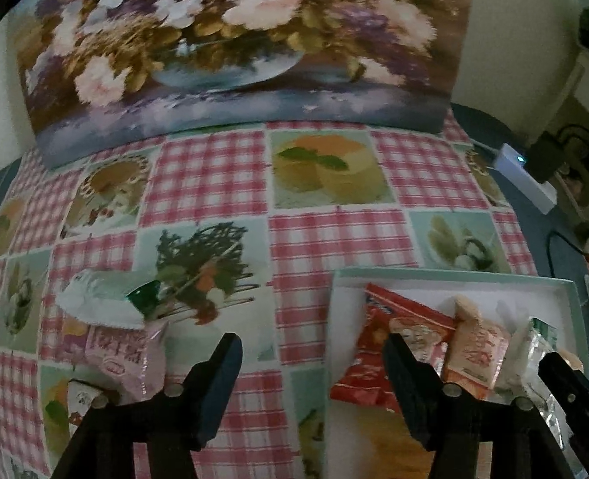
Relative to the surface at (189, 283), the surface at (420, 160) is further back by 8.3 centimeters.
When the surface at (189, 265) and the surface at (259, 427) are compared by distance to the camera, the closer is the surface at (259, 427).
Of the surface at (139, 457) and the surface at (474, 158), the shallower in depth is the surface at (139, 457).
